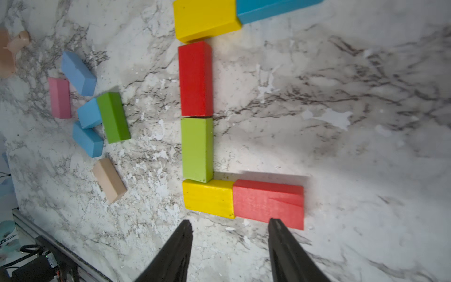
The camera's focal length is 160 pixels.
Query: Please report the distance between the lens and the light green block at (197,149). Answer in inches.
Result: 6.2
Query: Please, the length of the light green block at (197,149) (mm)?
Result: 60
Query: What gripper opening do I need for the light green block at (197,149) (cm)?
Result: 3.3
